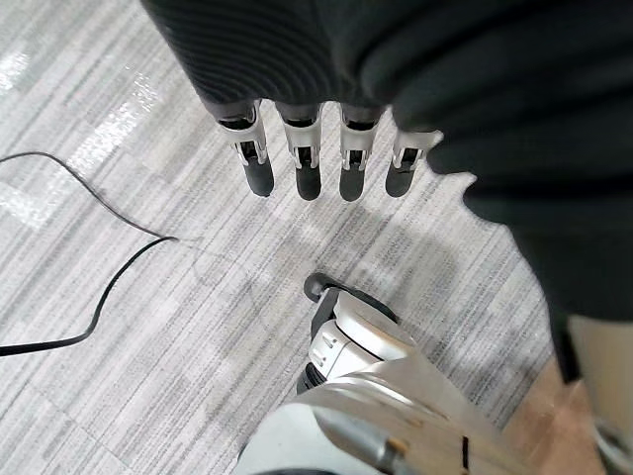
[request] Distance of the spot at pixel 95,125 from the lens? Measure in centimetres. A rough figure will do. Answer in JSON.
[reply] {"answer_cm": 56}
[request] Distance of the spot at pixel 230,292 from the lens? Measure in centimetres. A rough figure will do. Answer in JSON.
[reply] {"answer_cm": 53}
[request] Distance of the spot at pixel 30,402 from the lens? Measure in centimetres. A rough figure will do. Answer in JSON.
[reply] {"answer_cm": 53}
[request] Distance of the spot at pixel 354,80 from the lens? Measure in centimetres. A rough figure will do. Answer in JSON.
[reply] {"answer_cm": 6}
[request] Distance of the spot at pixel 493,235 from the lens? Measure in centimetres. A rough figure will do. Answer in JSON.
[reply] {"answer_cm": 53}
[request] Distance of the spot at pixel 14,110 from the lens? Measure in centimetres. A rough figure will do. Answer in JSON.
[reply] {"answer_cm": 57}
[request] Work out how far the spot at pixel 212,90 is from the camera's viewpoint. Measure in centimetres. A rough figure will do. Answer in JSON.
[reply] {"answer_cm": 8}
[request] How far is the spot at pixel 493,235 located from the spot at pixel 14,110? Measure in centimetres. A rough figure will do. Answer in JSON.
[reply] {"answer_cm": 93}
